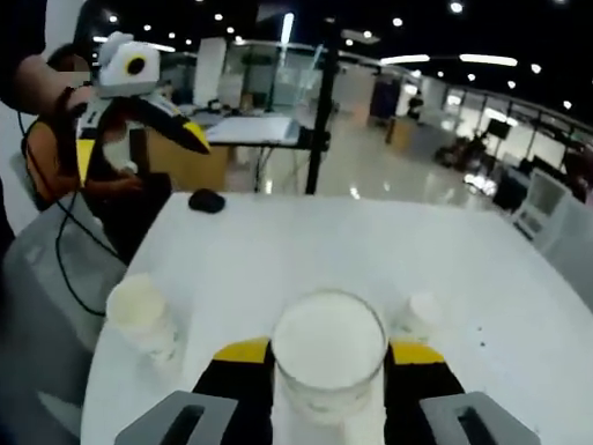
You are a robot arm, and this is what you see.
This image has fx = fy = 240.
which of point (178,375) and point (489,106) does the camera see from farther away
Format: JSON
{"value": "point (489,106)"}
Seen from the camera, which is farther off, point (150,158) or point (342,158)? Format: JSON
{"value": "point (342,158)"}
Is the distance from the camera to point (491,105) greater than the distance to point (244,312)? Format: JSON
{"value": true}
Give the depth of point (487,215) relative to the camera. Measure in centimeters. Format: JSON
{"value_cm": 77}
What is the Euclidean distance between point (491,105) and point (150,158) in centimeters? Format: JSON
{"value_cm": 595}
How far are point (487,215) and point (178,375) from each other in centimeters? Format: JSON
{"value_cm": 107}
